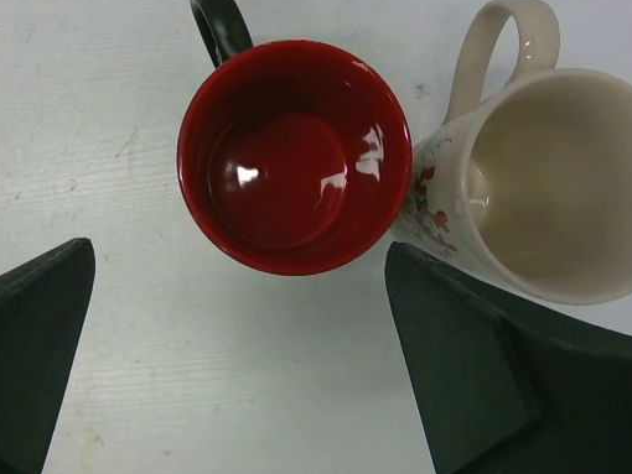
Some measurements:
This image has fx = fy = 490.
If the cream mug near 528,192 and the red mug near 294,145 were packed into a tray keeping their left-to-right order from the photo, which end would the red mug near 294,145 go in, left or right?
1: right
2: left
2: left

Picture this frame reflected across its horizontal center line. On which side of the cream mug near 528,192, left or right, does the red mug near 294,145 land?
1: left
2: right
1: left

